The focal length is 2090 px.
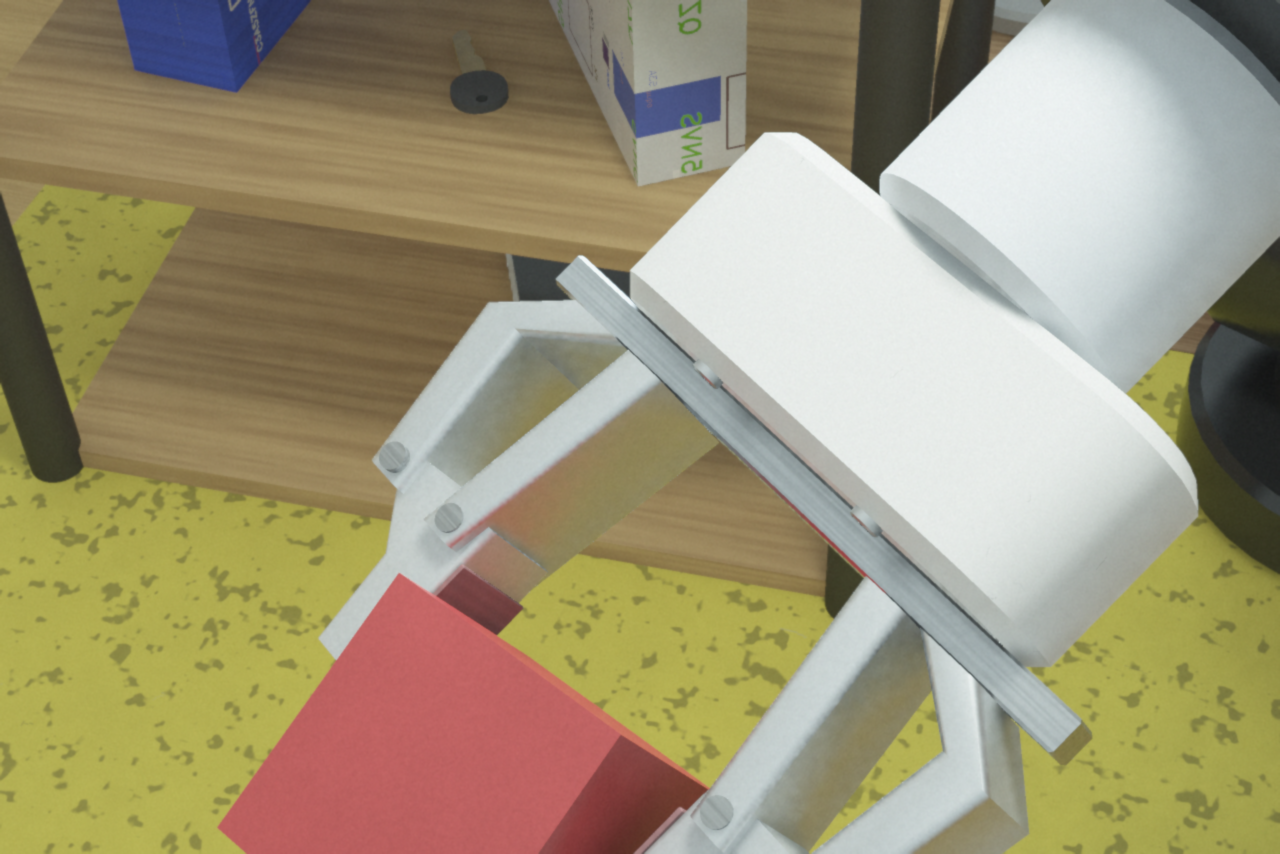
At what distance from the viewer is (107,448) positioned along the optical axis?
784 millimetres

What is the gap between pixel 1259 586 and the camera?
737 mm

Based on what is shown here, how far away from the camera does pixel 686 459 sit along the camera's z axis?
321 millimetres

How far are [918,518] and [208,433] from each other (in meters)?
0.552

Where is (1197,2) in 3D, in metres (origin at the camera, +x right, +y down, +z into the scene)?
(0.075, -0.057, 0.281)

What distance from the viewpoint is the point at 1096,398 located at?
0.270 m

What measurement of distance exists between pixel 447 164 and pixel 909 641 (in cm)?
41.9

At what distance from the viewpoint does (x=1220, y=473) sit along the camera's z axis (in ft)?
2.414

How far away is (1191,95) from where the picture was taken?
0.277m

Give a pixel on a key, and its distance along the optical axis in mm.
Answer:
(475, 81), 694 mm

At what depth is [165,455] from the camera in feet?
2.561

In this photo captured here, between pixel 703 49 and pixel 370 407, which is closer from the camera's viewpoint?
pixel 703 49

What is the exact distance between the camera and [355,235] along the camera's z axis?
863mm

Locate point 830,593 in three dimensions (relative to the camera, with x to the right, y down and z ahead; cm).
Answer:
(6.6, 5.8, 72.4)

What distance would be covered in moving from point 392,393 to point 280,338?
56mm

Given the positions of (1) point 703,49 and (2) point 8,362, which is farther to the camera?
(2) point 8,362

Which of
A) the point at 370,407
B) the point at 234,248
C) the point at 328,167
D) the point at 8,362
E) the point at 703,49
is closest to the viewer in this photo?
the point at 703,49

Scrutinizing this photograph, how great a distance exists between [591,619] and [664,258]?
1.444ft
